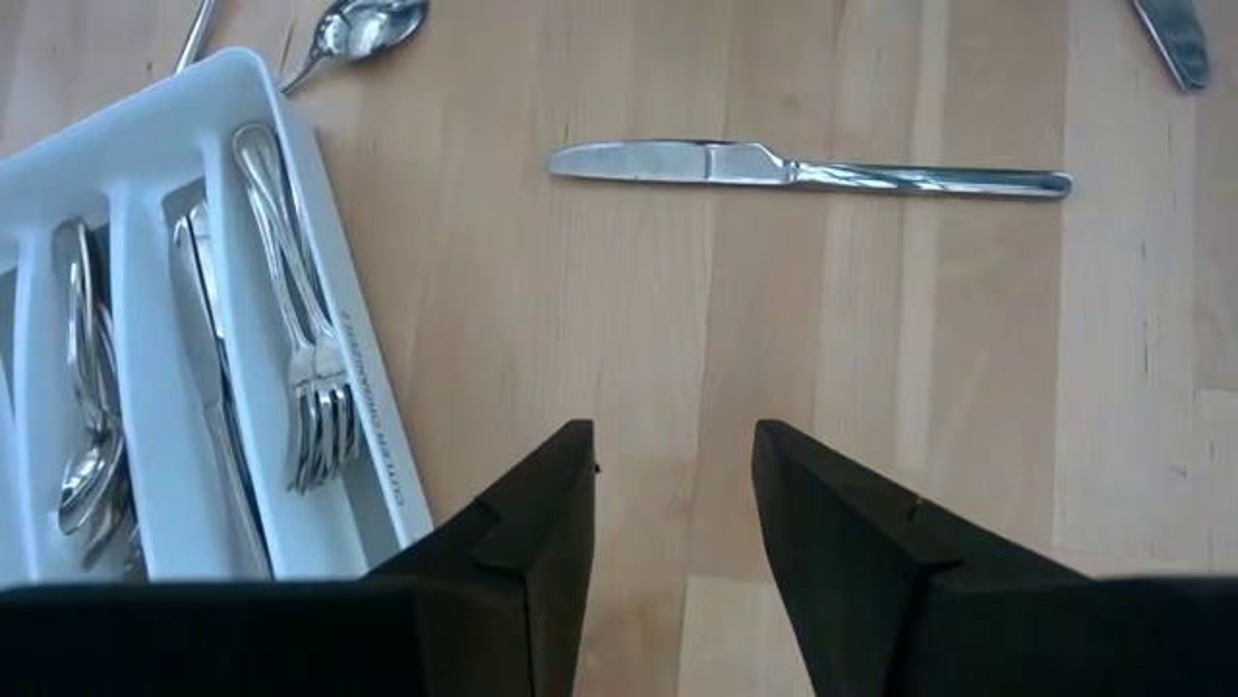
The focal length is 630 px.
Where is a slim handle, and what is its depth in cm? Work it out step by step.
Position in the image: (871, 177)
Edges: (791, 175), (1070, 186)
Apparent size = √((1070 − 791)² + (186 − 175)²) = 279 px
Actual size ≈ 11.4 cm
Distance from the camera = focal length × actual size / apparent size = 630 × 11.4 / 279 = 25.7 cm
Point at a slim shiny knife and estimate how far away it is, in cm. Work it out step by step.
Position in the image: (625, 161)
Edges: (552, 155), (1070, 180)
Apparent size = √((1070 − 552)² + (180 − 155)²) = 519 px
Actual size ≈ 22.7 cm
Distance from the camera = focal length × actual size / apparent size = 630 × 22.7 / 519 = 27.6 cm
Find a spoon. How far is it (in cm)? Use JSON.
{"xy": [362, 31], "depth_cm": 32.4}
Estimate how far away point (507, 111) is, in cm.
31.5
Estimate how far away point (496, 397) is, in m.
0.30
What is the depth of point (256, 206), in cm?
32.2
